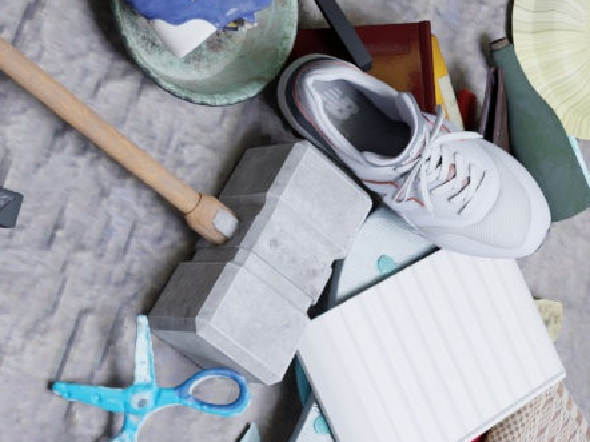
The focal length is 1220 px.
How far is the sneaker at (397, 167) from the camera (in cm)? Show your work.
Edge pixels: (278, 80), (542, 243)
True size across the view ≈ 22.7 cm
Apparent size = √((542 - 278)² + (243 - 80)²) = 310 px
Distance from the camera = focal length × true size / apparent size = 1220 × 22.7 / 310 = 89.3 cm
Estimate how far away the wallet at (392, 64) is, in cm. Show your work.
Edge pixels: (294, 40), (442, 97)
True size across the view ≈ 12.6 cm
Apparent size = √((442 - 294)² + (97 - 40)²) = 159 px
Distance from the camera = focal length × true size / apparent size = 1220 × 12.6 / 159 = 96.7 cm
